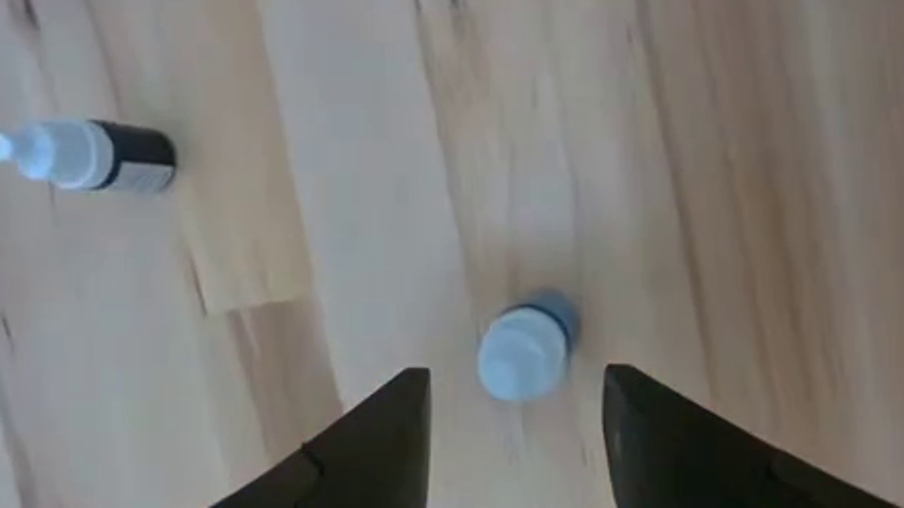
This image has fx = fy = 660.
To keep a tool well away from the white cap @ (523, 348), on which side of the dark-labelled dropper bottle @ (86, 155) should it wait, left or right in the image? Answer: left
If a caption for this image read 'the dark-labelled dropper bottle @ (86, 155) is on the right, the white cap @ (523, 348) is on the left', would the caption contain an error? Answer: yes
